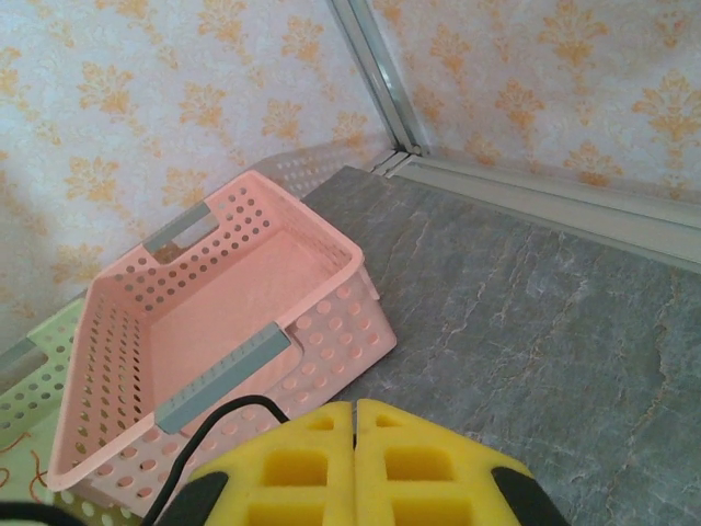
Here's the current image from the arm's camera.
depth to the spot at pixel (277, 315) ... 39 centimetres
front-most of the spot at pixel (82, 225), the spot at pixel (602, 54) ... the spot at pixel (602, 54)
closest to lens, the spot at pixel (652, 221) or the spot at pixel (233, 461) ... the spot at pixel (233, 461)
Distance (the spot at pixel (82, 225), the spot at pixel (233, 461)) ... 48 centimetres
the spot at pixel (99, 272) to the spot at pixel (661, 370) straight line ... 52 centimetres
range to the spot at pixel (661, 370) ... 21 centimetres
